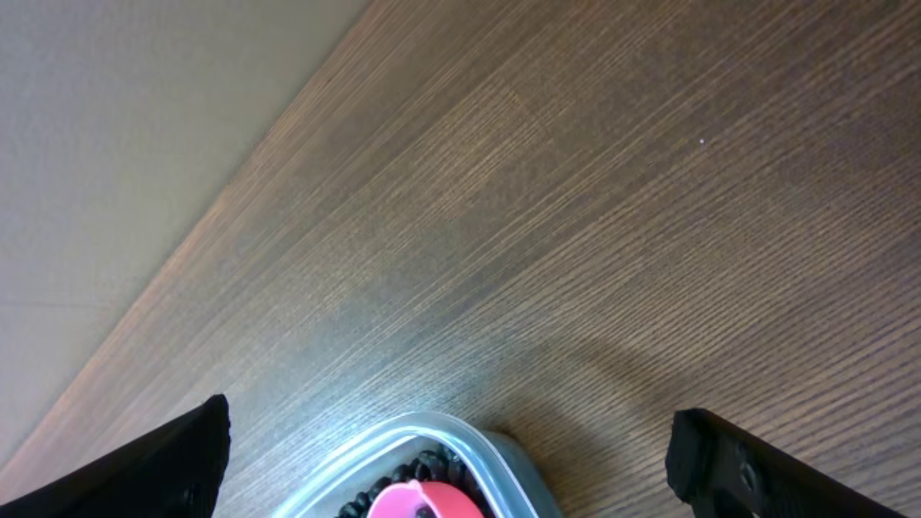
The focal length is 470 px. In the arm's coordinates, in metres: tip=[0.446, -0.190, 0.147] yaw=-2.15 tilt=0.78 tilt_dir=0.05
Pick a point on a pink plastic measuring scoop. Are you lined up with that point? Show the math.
Pink plastic measuring scoop: pixel (407, 497)
Where the gripper would land if lowered straight down: (617, 377)
Offset right in the image ≈ -0.087 m
Offset up in the image ≈ -0.056 m
Image right, in the arm's axes = (cos(yaw), sin(yaw)) = (cos(-2.15), sin(-2.15)) = (-0.547, -0.837)
Image up, in the arm's axes = (-sin(yaw), cos(yaw)) = (0.837, -0.547)
Move = offset right * image right + offset up * image up = -0.087 * (-0.547, -0.837) + (-0.056) * (0.837, -0.547) = (0.001, 0.103) m
New position = tip + move = (0.446, -0.190) + (0.001, 0.103) = (0.447, -0.087) m
Length of the move = sqrt(0.001^2 + 0.103^2) = 0.103 m
Lined up (within 0.02 m)? 0.103 >= 0.02, so no
